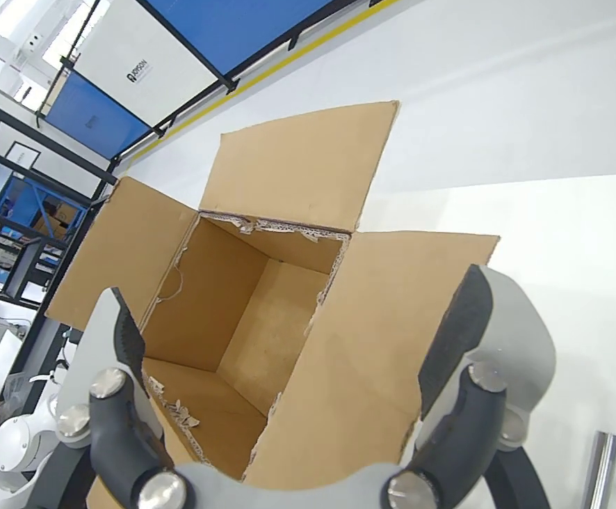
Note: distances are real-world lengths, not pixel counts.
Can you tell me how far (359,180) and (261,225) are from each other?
0.142m

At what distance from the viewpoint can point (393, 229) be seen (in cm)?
46.4

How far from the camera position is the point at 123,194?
0.451m

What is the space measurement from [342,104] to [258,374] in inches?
62.68

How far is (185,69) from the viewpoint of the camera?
2.749 m

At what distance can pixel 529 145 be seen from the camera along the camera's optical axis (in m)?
1.034

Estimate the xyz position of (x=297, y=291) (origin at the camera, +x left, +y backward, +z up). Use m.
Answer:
(0.019, -0.515, -0.062)

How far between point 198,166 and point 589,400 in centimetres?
260.7

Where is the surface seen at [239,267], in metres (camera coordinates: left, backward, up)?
(0.114, -0.548, -0.028)

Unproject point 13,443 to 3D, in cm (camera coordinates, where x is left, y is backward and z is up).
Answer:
(42.4, -46.0, -27.2)

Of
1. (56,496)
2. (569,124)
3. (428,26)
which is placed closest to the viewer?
(56,496)

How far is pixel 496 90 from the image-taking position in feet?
3.977

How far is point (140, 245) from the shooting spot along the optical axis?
45.8cm

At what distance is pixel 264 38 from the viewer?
2416 mm

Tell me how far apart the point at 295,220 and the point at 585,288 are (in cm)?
27.3

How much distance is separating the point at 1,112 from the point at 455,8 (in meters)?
1.815

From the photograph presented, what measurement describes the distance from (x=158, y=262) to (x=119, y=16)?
9.274 ft

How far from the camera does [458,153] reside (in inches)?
46.87

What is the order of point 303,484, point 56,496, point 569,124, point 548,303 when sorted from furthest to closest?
1. point 569,124
2. point 548,303
3. point 303,484
4. point 56,496

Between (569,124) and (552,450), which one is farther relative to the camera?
(569,124)

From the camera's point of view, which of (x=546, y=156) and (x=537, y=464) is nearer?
(x=537, y=464)

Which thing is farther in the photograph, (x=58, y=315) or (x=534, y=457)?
(x=58, y=315)

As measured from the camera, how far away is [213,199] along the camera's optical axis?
465 millimetres
